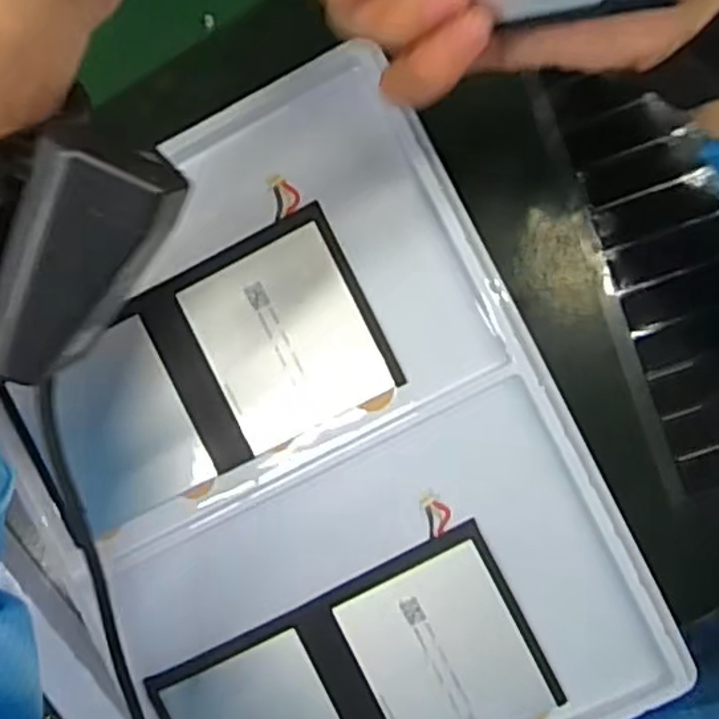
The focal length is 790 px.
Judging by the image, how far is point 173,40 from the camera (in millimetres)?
435

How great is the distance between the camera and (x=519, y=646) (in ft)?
1.142

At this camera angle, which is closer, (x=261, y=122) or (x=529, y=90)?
(x=261, y=122)

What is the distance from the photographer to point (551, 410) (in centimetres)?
34.2

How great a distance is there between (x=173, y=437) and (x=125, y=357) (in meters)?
0.044

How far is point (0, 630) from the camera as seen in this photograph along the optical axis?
0.975 feet

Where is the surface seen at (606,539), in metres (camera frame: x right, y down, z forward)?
(0.108, 0.079, 0.338)

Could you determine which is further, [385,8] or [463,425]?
[463,425]

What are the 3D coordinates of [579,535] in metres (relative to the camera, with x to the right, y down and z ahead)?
(0.097, 0.078, 0.343)

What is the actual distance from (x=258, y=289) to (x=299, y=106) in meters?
0.083

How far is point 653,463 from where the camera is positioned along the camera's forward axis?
0.395m

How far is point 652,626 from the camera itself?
33.5 centimetres

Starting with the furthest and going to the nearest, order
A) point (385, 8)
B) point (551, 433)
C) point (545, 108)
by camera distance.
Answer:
point (545, 108) > point (551, 433) > point (385, 8)

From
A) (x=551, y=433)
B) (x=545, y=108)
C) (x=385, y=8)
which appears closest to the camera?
(x=385, y=8)

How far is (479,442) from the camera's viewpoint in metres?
0.354

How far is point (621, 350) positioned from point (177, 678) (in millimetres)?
272

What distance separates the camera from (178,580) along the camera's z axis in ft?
1.221

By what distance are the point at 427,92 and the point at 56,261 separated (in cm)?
12.9

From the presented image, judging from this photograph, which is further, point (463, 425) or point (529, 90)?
point (529, 90)

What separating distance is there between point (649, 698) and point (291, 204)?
272 millimetres

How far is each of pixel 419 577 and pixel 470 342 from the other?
109 millimetres

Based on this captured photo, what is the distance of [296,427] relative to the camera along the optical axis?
36.3 centimetres

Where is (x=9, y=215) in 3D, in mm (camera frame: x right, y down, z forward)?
(-85, -35, 199)
